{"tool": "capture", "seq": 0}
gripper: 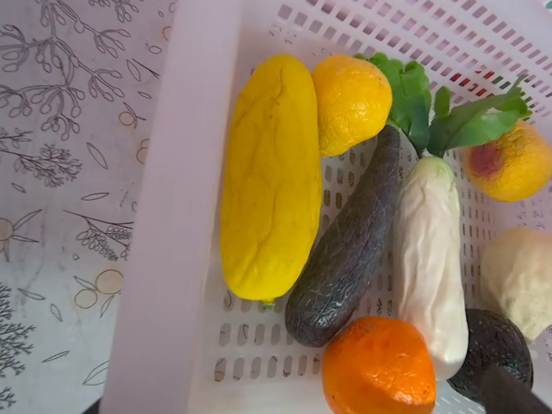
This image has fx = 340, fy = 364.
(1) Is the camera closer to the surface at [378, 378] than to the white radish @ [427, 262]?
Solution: Yes
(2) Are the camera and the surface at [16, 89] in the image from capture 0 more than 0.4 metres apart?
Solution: No
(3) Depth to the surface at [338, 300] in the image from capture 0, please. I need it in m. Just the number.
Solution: 0.173
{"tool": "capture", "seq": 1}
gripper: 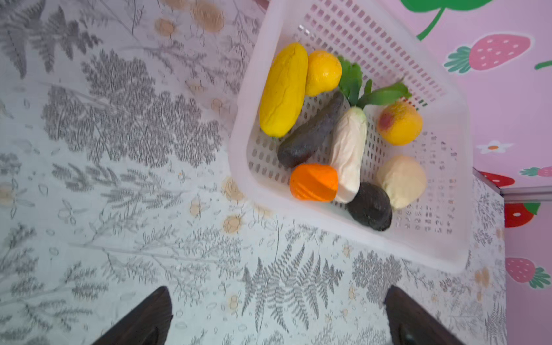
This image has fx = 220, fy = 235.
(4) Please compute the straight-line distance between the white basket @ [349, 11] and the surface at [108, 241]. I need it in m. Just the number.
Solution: 0.356
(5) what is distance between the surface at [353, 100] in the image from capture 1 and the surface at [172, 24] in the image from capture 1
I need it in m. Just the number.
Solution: 0.256
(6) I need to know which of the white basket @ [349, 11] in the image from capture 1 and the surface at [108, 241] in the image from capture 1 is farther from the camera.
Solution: white basket @ [349, 11] in the image from capture 1
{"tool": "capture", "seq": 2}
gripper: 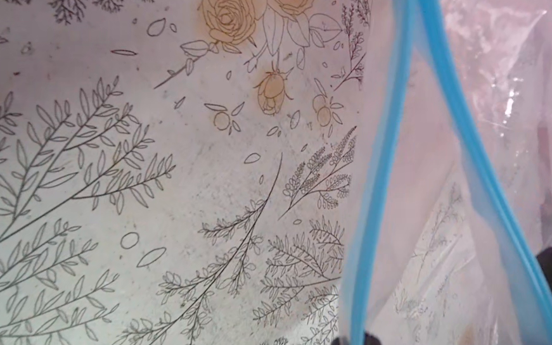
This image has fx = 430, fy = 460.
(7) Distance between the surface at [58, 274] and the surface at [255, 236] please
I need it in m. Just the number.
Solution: 0.080
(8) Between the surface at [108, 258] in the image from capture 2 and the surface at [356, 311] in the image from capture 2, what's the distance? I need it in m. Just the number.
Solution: 0.100
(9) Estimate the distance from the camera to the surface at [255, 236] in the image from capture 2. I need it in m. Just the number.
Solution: 0.213
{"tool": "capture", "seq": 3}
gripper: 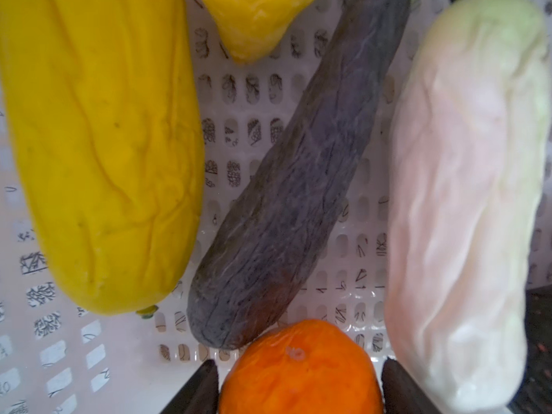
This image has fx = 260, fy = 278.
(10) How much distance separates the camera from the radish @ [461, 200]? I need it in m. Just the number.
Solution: 0.073
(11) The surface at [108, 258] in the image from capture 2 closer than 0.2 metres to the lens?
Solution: Yes
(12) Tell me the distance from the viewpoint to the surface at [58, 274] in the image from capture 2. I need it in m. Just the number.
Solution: 0.161
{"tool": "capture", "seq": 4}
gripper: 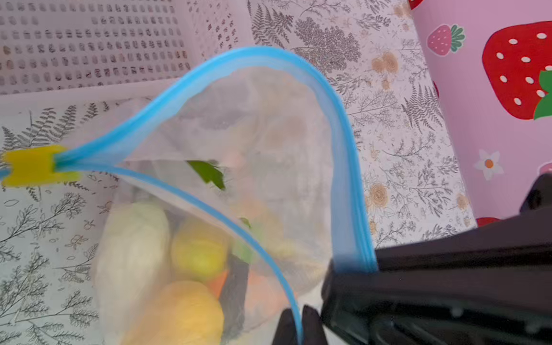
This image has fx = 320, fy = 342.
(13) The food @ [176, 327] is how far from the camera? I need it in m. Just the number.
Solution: 0.219
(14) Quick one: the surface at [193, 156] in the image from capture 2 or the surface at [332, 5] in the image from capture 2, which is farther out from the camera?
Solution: surface at [332, 5] in the image from capture 2
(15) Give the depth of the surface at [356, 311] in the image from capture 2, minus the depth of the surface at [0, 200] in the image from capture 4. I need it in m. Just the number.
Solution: -0.227
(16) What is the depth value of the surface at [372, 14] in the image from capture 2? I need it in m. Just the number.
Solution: 0.243
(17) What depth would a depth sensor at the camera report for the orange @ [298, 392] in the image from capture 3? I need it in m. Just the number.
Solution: 0.070
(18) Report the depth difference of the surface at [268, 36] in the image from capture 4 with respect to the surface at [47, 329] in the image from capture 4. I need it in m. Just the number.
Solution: 0.173
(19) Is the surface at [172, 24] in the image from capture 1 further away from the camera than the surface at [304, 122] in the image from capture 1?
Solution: No
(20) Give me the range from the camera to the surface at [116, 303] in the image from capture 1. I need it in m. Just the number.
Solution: 0.202
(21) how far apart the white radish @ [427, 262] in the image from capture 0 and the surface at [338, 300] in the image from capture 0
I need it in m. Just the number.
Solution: 0.059
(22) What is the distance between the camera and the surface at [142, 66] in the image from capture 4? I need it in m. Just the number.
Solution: 0.409
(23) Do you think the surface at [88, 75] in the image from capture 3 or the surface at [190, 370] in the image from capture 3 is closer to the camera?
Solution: surface at [88, 75] in the image from capture 3
